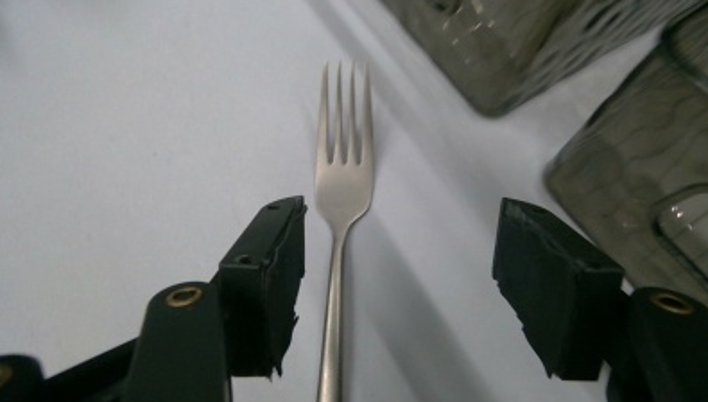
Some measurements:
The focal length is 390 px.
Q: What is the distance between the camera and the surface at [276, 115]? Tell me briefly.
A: 6.9 inches or so.
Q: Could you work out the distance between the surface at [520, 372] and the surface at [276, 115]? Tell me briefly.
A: ~5.5 inches
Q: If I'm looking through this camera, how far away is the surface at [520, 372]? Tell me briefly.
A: Somewhere near 5.2 inches.
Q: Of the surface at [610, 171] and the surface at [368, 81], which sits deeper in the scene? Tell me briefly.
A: My answer is the surface at [368, 81].
